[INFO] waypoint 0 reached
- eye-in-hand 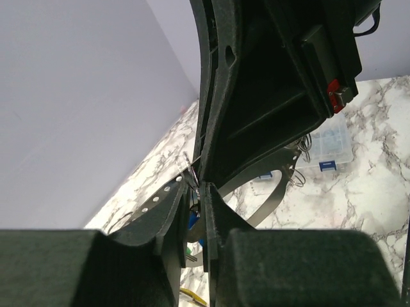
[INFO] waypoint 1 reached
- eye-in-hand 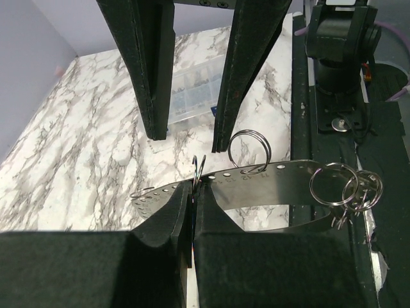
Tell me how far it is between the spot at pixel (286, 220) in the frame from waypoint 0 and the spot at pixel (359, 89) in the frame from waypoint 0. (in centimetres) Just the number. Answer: 40.2
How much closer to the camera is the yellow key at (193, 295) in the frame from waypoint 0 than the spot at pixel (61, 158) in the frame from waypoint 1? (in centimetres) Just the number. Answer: 15.7
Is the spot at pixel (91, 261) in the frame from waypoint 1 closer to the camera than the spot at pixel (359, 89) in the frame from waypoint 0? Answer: Yes.
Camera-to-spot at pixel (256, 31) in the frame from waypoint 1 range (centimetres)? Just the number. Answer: 9.2
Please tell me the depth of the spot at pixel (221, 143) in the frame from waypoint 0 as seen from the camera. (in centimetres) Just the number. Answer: 14.0
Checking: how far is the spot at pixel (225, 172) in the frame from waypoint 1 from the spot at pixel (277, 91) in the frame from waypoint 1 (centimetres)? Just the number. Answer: 38.6
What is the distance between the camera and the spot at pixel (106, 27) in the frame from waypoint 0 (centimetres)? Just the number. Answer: 72.8
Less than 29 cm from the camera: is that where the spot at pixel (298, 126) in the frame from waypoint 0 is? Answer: Yes.
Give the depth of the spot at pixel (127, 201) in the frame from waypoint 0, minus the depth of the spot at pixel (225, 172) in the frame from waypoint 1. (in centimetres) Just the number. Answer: 57.1
